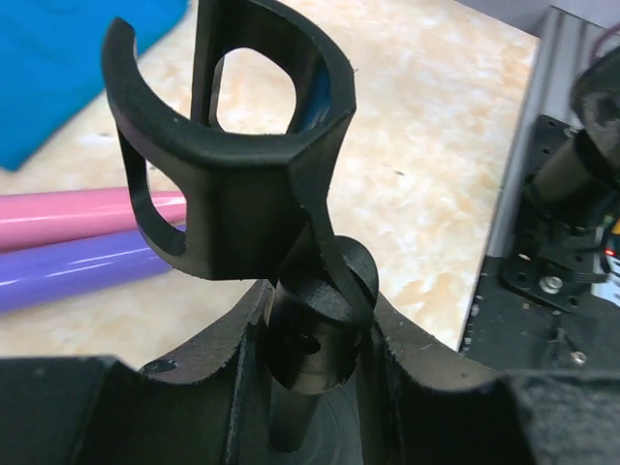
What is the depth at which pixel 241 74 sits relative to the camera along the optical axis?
37.6cm

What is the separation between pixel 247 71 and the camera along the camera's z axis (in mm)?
379

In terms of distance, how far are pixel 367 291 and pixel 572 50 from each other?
525mm

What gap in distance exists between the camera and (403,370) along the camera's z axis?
71 millimetres

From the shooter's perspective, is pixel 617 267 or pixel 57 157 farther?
pixel 617 267

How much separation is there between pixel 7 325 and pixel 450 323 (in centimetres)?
28.1

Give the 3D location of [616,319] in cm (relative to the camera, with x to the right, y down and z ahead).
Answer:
(22.9, 6.5, 30.6)

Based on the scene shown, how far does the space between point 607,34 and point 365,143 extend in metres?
0.387

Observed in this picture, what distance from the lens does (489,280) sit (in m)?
0.311

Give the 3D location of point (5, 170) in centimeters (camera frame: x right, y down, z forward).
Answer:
(-21.3, -4.4, 29.2)

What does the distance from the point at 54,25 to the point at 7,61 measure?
0.167ft

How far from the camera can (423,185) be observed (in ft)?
1.141

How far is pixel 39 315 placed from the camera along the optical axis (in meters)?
0.251

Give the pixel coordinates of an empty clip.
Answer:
(236,145)

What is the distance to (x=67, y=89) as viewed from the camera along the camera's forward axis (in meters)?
0.316

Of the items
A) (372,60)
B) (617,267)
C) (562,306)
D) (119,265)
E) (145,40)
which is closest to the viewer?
(119,265)

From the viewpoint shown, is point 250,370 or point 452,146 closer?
point 250,370

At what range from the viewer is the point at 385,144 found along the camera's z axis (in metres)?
0.363
